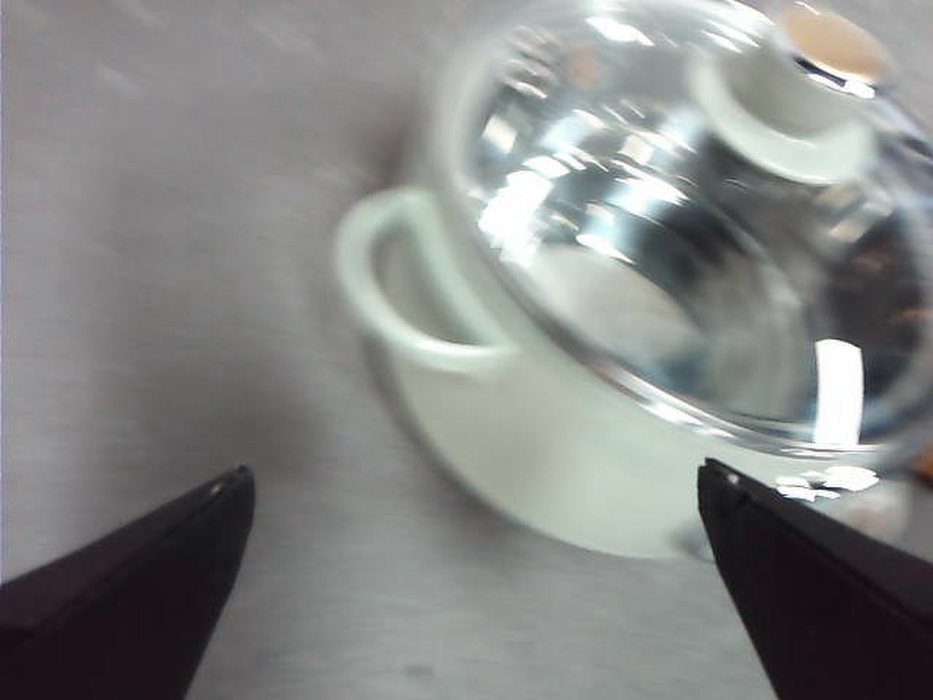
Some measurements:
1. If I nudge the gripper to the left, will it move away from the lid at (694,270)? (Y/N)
Y
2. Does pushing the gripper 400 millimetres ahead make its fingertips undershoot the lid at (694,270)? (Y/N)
N
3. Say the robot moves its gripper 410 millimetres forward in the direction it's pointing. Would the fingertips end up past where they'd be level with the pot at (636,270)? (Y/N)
Y
